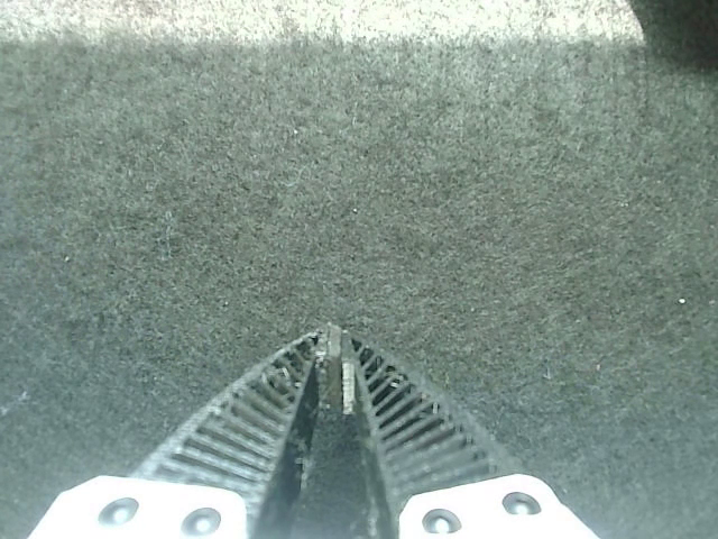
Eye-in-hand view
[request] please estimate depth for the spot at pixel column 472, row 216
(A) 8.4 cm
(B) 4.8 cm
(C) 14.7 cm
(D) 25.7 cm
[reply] (C)
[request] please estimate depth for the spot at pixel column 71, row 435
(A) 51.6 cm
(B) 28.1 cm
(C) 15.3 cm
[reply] (C)
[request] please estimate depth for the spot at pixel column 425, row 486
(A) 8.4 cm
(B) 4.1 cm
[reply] (A)
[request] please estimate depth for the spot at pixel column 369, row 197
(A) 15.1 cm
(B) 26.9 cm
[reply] (A)
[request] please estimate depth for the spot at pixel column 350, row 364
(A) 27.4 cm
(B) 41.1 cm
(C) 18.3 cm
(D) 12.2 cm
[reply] (D)
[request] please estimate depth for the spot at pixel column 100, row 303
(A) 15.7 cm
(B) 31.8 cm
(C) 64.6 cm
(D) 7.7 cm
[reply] (A)
